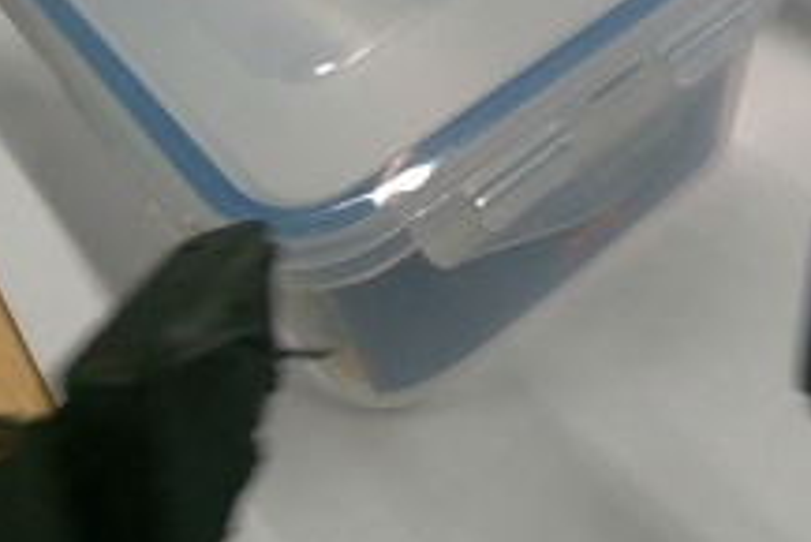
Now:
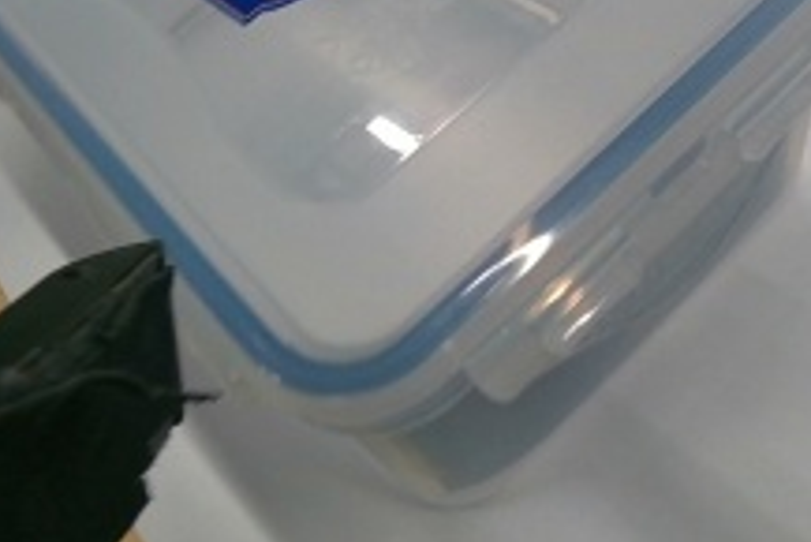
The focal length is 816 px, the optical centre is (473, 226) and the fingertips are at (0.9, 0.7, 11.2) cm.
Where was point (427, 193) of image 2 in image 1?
[381, 81]
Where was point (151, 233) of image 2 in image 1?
[123, 98]
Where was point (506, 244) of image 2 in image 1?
[451, 124]
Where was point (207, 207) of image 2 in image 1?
[176, 76]
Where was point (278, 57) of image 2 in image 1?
out of view
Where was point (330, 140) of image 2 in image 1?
[297, 30]
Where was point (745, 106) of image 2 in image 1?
[681, 33]
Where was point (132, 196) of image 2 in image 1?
[105, 64]
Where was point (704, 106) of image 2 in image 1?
[644, 27]
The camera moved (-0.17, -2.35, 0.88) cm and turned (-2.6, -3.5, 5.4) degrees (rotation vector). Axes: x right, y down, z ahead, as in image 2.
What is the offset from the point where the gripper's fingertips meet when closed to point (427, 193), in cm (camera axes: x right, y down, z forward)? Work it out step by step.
In image 1: (381, 81)
Lens distortion: small
Corrected for the turn = (381, 81) rotated by (2.6, 3.5, -5.4) degrees = (416, 50)
Shift in y = 50 - 193 = -143 px
Pixels from centre = 50 - 226 = -176 px
Depth = (focal length · move down - pixels from centre · move ahead) / shift = (816 · (-2.35) - (-176) · 0.88) / (-143) = (-1917.6 - (-154.88)) / (-143) = -1762.72 / (-143) = 12.3 cm
Right of the camera = (x - centre x) · depth / focal length = (427 - 473) · 12.3 / 816 = -0.7 cm
Down from the camera = (y - centre y) · depth / focal length = (193 - 226) · 12.3 / 816 = -0.5 cm
Offset = (right, down, depth) - fingertips = (-0.7, -0.5, 12.3) - (0.9, 0.7, 11.2) = (-1.6, -1.2, 1.1) cm
Between the fingers? maybe
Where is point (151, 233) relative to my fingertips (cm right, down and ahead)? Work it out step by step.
In image 1: (123, 98)
Lens distortion: small
Corrected for the turn = (123, 98) rotated by (2.6, 3.5, -5.4) degrees = (166, 94)
Shift in y = 94 - 233 = -139 px
Pixels from centre = 94 - 226 = -132 px
Depth = (focal length · move down - pixels from centre · move ahead) / shift = (816 · (-2.35) - (-132) · 0.88) / (-139) = (-1917.6 - (-116.16)) / (-139) = -1801.44 / (-139) = 13.0 cm
Right of the camera = (x - centre x) · depth / focal length = (151 - 473) · 13.0 / 816 = -5.1 cm
Down from the camera = (y - centre y) · depth / focal length = (233 - 226) · 13.0 / 816 = 0.1 cm
Offset = (right, down, depth) - fingertips = (-5.1, 0.1, 13.0) - (0.9, 0.7, 11.2) = (-6.0, -0.6, 1.8) cm
Between the fingers? no
